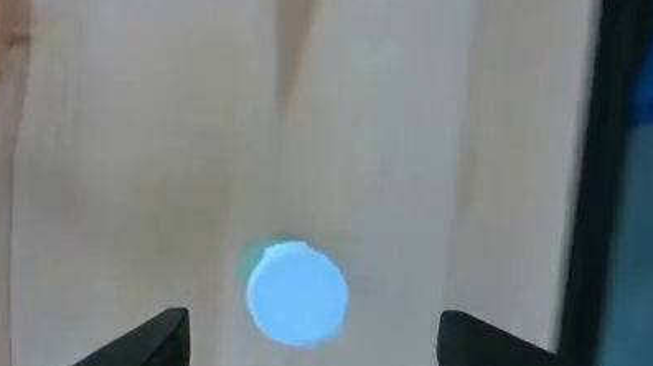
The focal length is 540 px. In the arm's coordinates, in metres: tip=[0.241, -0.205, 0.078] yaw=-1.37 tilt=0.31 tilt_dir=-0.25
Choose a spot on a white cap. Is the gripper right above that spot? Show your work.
White cap: pixel (295, 282)
Where the gripper would land: (281, 289)
Error right in the image ~ 0.005 m
Error up in the image ~ 0.002 m
Image right, in the arm's axes = (cos(yaw), sin(yaw)) = (cos(-1.37), sin(-1.37)) = (0.199, -0.980)
Image up, in the arm's axes = (-sin(yaw), cos(yaw)) = (0.980, 0.199)
Move = error right * image right + error up * image up = 0.005 * (0.199, -0.980) + 0.002 * (0.980, 0.199) = (0.003, -0.005) m
Target = tip + move = (0.241, -0.205) + (0.003, -0.005) = (0.244, -0.210) m
Distance to move = sqrt(0.003**2 + (-0.005)**2) = 0.006 m
Lined up (within 0.02 m)? 0.006 < 0.02, so yes
